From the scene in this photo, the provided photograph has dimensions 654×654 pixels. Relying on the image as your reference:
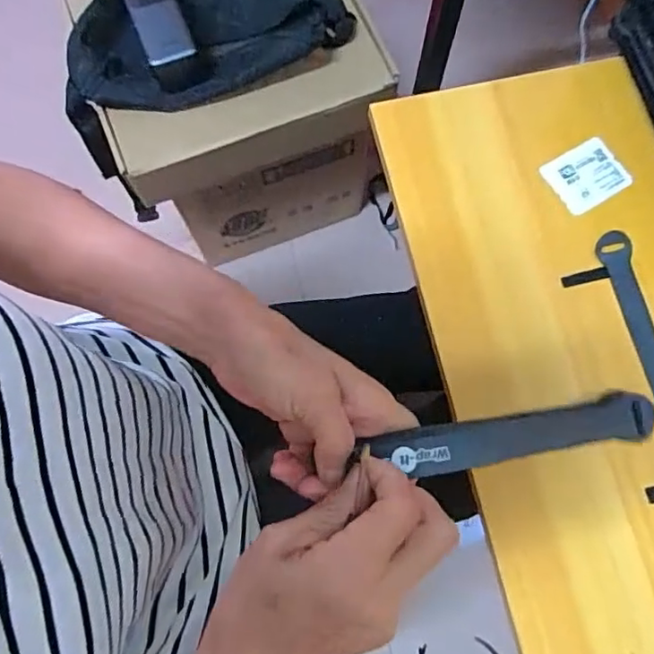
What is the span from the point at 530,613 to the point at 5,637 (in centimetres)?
31.9

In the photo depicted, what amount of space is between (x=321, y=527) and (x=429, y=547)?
0.049m

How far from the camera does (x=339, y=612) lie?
0.773 ft

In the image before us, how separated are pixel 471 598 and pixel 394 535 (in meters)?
0.703

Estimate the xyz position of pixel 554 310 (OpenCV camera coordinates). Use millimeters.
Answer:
(172, -13, 434)

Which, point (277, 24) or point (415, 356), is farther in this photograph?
point (277, 24)

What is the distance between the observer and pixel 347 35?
665 millimetres

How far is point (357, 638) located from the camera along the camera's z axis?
243 millimetres

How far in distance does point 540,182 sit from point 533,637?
0.333 m

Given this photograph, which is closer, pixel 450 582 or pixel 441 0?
pixel 450 582

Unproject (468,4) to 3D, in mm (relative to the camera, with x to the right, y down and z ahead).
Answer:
(296, -672, 1191)

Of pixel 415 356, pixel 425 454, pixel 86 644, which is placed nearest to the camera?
pixel 86 644

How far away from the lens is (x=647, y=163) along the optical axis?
0.462 m

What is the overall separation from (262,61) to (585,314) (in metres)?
0.450

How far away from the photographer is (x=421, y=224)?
455 mm

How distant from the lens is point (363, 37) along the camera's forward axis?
66.0 cm

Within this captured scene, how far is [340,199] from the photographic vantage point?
3.067 ft

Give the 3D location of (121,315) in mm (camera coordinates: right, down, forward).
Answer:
(-117, -6, 327)

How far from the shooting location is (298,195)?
0.868m

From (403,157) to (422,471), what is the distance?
0.271 meters

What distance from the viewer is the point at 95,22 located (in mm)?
644

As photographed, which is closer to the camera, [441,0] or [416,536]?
[416,536]

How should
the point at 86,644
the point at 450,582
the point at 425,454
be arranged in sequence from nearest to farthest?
the point at 86,644 < the point at 425,454 < the point at 450,582
